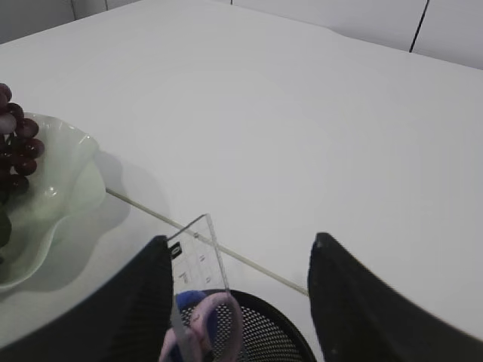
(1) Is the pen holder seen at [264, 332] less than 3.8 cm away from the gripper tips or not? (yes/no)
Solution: No
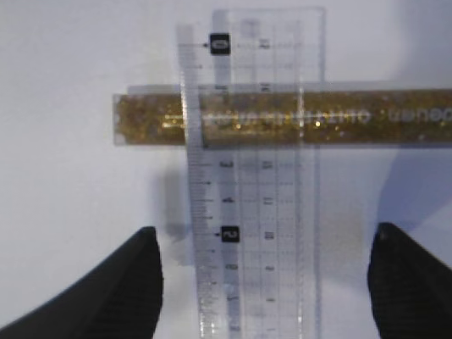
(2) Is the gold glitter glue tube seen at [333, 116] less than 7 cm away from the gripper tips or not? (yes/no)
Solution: Yes
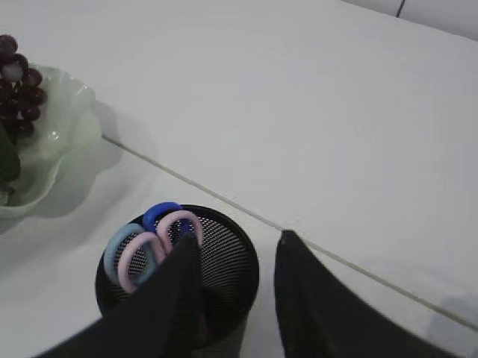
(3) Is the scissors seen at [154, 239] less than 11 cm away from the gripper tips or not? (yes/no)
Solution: Yes
